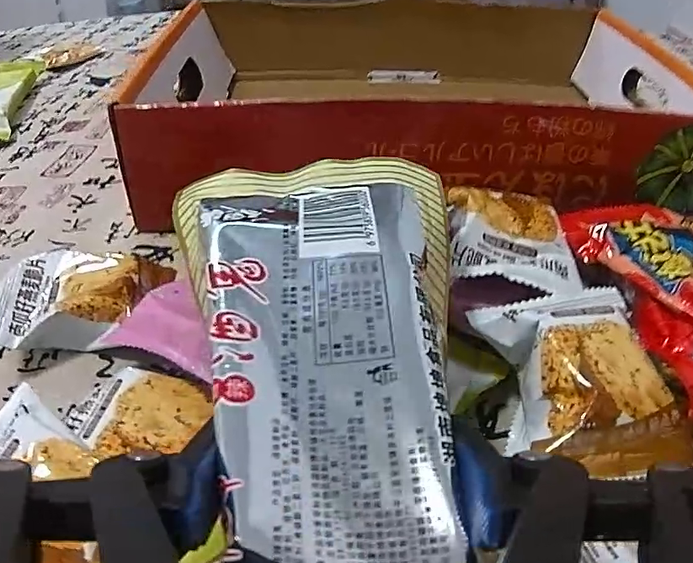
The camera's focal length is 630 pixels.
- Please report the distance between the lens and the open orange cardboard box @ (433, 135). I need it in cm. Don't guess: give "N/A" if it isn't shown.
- The z-distance from the camera to the open orange cardboard box @ (433, 135) is 28.0 centimetres.
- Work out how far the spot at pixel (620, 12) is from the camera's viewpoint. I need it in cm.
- The camera sees the spot at pixel (620, 12) at a depth of 177.2 centimetres.
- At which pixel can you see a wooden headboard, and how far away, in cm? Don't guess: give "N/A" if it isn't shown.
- N/A
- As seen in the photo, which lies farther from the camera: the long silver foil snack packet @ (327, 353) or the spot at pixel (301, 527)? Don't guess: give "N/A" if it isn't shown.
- Between the long silver foil snack packet @ (327, 353) and the spot at pixel (301, 527), the one lying at greater depth is the long silver foil snack packet @ (327, 353).
